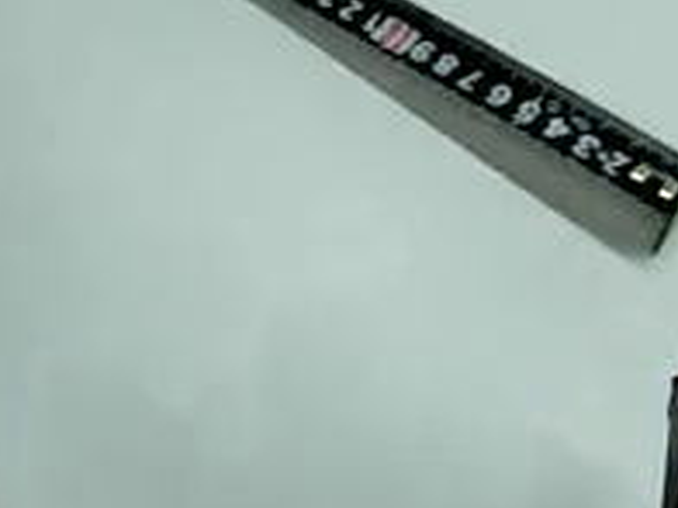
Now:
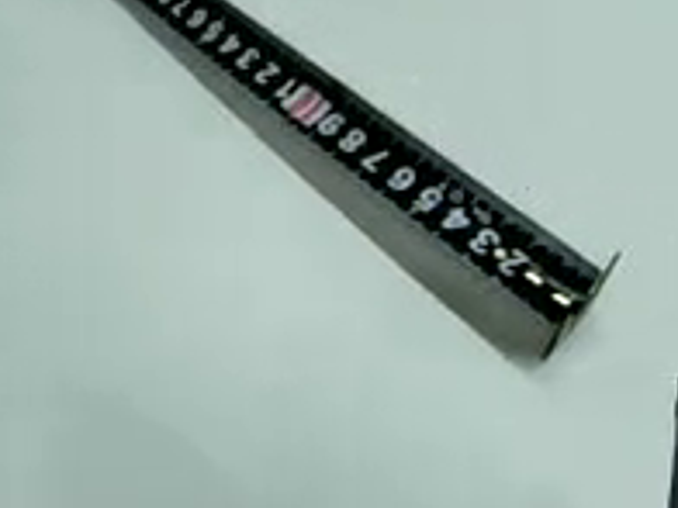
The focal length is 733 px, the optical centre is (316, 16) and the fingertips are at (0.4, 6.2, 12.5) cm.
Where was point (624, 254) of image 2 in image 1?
out of view
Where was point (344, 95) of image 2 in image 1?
[432, 23]
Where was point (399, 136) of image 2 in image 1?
[492, 56]
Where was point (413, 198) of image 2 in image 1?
[512, 112]
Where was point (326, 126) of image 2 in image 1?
[418, 53]
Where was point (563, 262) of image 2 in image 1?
[663, 159]
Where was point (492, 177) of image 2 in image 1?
[580, 93]
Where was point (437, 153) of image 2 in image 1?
[530, 69]
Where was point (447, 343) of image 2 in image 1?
[548, 253]
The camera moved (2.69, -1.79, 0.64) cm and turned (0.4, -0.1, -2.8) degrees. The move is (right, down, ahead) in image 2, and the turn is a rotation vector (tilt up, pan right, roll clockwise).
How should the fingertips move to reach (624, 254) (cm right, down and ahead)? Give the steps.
Match in image 1: out of view, so can't triangulate
Estimated depth: about 18.1 cm
Right of the camera: about 8.4 cm
Down from the camera: about 6.5 cm
Offset = (right, down, depth) - fingertips = (8.4, 6.5, 18.1) - (0.4, 6.2, 12.5) = (8.0, 0.3, 5.6) cm
Between the fingers? no
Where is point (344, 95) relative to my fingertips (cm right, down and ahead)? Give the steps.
Match in image 1: (432, 23)
Lens distortion: small
Corrected for the turn = (432, 23) rotated by (-0.4, 0.1, 2.8) degrees = (433, 34)
Disparity in x = 433 - 344 = 89 px
Pixels from centre = 433 - 316 = 117 px
Depth = (focal length * move right - pixels from centre * move ahead) / disparity = (733 * 2.69 - 117 * 0.64) / 89 = (1971.77 - 74.88) / 89 = 1896.89 / 89 = 21.3 cm
Right of the camera = (x - centre x) * depth / focal length = (344 - 316) * 21.3 / 733 = 0.8 cm
Down from the camera = (y - centre y) * depth / focal length = (95 - 16) * 21.3 / 733 = 2.3 cm
Offset = (right, down, depth) - fingertips = (0.8, 2.3, 21.3) - (0.4, 6.2, 12.5) = (0.4, -3.9, 8.8) cm
Between the fingers? no
